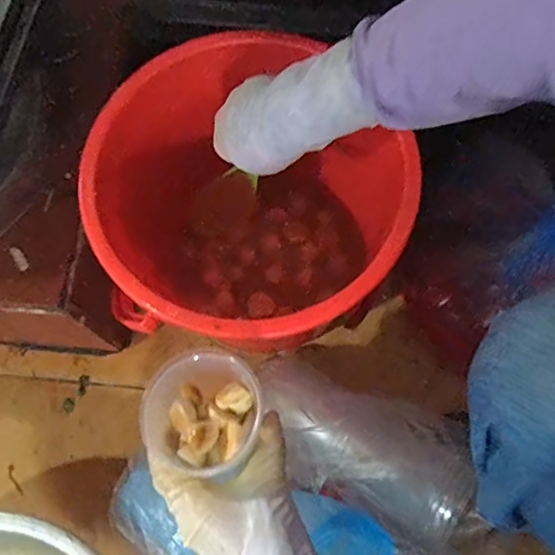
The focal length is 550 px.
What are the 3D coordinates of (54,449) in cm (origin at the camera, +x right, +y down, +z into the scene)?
(-26.1, 20.1, 64.1)

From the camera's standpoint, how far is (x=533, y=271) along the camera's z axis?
2.099 ft

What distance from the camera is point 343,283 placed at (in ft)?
2.214

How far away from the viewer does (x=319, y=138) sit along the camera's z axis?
1.251 ft

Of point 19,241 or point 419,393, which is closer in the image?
point 19,241

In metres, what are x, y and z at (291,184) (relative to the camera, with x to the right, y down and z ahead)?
(0.017, -0.112, 0.660)

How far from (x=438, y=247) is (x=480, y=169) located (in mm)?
103

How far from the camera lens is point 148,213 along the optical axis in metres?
0.644

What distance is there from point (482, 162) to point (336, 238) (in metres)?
0.193

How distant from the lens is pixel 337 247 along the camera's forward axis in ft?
2.199

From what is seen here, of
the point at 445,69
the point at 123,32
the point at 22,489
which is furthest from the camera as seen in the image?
the point at 22,489

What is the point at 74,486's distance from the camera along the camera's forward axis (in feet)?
2.060

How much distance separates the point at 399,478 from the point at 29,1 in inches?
21.75

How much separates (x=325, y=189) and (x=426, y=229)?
5.16 inches

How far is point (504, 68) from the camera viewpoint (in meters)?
0.307

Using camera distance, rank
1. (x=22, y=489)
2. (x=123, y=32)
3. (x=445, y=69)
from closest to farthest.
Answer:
(x=445, y=69) → (x=123, y=32) → (x=22, y=489)

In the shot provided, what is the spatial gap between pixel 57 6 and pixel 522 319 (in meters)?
0.460

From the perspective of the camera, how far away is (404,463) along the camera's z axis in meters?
0.545

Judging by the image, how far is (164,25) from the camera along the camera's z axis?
0.512m

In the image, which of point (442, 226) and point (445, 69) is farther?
point (442, 226)

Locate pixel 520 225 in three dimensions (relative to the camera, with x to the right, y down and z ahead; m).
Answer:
(0.285, -0.061, 0.644)

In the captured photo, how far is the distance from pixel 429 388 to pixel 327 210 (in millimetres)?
241

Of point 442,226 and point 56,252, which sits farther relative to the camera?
point 442,226
